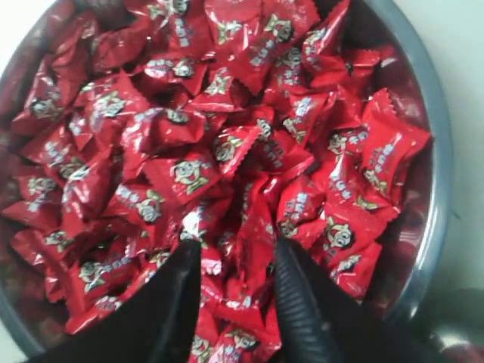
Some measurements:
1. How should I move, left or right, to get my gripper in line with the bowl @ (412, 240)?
right
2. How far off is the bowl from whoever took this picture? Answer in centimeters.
15.5 cm
